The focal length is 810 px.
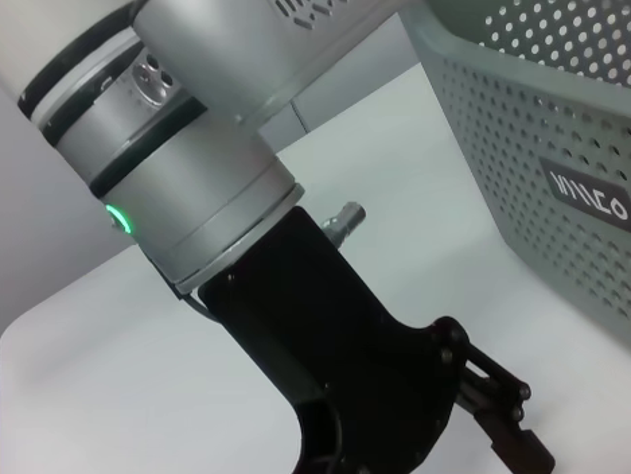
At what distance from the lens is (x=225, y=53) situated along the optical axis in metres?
0.222

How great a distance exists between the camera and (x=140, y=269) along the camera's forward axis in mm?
695

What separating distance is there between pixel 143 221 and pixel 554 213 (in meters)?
0.192

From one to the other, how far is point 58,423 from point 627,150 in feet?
1.400

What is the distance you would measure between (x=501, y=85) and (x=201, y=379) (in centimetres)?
28.4

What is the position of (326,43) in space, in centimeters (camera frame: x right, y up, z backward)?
(0.3, 5.6, -23.5)

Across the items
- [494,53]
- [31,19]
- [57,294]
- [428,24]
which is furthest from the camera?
[57,294]

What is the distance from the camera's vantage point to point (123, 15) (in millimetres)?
262

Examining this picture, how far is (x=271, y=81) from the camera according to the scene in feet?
0.741

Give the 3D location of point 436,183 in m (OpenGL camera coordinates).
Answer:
(0.087, 0.038, -0.584)

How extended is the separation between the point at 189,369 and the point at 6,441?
0.146m

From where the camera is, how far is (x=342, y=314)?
276mm

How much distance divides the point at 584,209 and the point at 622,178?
45mm

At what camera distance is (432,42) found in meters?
0.372

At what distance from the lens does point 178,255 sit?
10.48 inches

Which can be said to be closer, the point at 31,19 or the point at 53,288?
the point at 31,19

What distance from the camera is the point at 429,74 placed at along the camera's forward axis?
42.3 cm

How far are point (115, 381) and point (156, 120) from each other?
0.353 m

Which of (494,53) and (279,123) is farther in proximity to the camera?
(279,123)

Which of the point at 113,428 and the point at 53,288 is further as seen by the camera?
the point at 53,288

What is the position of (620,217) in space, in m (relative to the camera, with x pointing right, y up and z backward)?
(0.114, 0.007, -0.309)

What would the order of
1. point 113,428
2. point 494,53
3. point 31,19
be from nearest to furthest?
point 31,19, point 494,53, point 113,428

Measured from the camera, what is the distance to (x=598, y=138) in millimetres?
287
